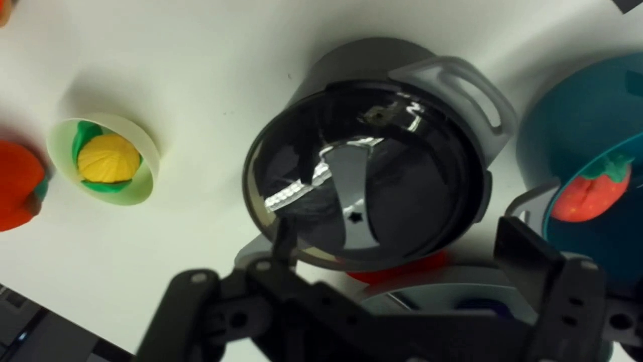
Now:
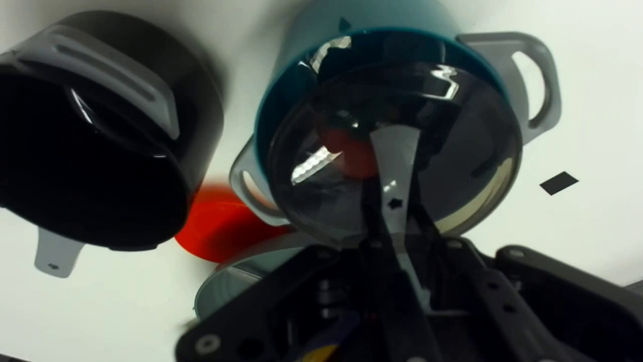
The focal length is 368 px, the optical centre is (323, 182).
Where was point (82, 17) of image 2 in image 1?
[380, 44]
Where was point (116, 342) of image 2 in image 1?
hidden
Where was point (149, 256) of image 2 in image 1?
hidden
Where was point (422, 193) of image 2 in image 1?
moved
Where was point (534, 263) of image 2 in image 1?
on the gripper
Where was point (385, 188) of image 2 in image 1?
moved
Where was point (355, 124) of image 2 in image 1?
moved
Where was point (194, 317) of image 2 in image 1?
hidden
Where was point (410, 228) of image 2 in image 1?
on the gripper
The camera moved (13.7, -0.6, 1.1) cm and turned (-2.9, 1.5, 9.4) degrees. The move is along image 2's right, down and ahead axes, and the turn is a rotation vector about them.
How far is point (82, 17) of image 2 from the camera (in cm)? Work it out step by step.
In image 1: (380, 44)
Lens distortion: small
Corrected for the turn = (380, 44) rotated by (2.9, -1.5, -9.4) degrees = (346, 16)
Disparity in x = 346 - 82 = 264 px
Pixels from centre = 346 - 323 = 23 px
Depth = (focal length * move right - pixels from centre * move ahead) / disparity = (368 * 13.7 - 23 * 1.1) / 264 = (5041.6 - 25.3) / 264 = 5016.3 / 264 = 19.0 cm
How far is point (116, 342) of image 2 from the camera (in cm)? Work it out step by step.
In image 1: hidden, so can't triangulate
Depth by eye ~ 50.3 cm
